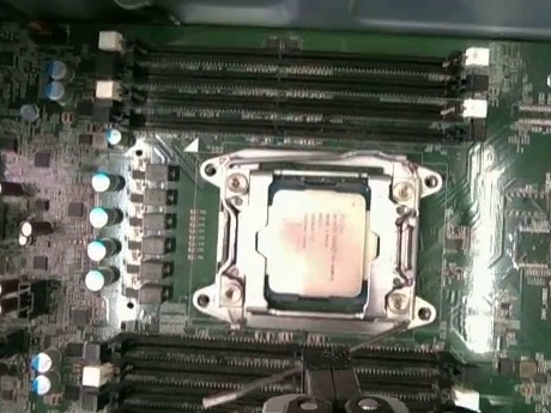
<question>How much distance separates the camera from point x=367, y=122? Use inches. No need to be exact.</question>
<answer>8 in, roughly.</answer>
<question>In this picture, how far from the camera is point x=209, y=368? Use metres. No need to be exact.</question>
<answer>Estimated at 0.21 m.</answer>
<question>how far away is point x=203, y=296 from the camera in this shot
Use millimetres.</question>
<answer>About 207 mm from the camera.</answer>
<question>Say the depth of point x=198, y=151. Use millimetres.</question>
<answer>It's about 206 mm away.</answer>
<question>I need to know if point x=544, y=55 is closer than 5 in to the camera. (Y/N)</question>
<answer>N</answer>
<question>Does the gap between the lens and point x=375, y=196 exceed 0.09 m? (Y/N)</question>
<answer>Y</answer>
